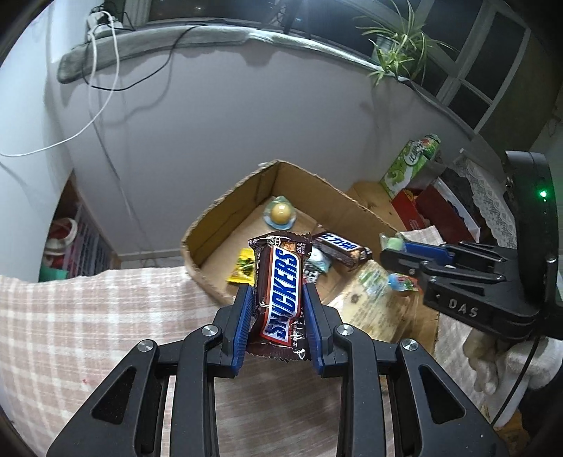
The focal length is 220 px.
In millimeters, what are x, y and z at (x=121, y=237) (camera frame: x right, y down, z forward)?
(-603, 17, 683)

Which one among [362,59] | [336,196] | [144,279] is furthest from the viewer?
[362,59]

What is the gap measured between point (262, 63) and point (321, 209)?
35.6cm

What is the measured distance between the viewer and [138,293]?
0.18 m

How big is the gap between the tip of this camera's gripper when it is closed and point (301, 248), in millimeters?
30

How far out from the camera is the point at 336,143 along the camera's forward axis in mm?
612

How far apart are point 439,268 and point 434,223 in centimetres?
71.9

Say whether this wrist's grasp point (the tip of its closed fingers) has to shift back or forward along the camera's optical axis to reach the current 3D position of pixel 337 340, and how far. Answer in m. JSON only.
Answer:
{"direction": "back", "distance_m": 0.057}

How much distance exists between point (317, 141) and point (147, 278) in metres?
0.57

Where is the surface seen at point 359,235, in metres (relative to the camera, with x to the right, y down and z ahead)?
(0.105, 0.003, 0.263)

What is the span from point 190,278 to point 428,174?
0.88 meters

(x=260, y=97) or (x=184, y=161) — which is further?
(x=184, y=161)

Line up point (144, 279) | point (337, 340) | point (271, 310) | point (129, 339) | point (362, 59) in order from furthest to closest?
point (362, 59), point (144, 279), point (129, 339), point (271, 310), point (337, 340)

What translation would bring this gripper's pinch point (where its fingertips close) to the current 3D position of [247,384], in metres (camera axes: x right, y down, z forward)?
(-0.028, 0.105, 0.034)

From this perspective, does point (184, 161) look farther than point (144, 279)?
Yes

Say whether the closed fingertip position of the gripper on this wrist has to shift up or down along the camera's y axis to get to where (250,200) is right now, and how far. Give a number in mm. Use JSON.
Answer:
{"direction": "up", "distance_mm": 74}

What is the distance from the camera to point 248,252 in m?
0.23

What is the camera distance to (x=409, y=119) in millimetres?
568

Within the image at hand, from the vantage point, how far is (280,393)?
16.5 centimetres

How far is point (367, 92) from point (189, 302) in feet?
2.06

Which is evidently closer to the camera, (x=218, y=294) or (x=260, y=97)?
(x=218, y=294)

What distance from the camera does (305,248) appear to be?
133 millimetres

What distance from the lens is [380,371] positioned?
2.51 inches

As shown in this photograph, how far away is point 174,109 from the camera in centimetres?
39.0

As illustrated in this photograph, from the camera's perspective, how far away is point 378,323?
18.4 centimetres

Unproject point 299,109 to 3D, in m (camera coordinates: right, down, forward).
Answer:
(0.055, -0.316, 0.485)

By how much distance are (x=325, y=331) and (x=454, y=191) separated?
0.99 metres
